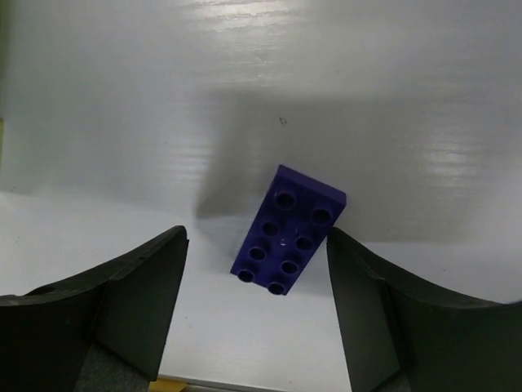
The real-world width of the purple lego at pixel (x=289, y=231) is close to 3 cm.
